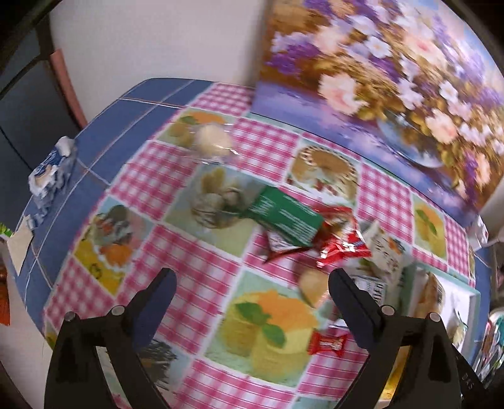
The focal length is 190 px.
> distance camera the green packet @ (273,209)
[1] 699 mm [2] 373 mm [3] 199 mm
[3]
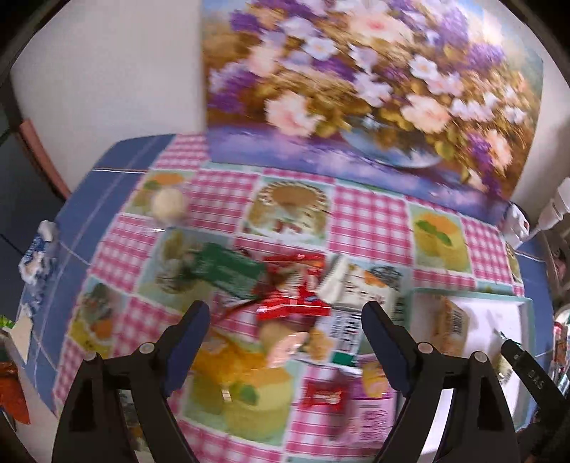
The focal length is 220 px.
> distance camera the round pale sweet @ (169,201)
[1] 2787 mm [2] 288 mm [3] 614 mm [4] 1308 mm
[2]
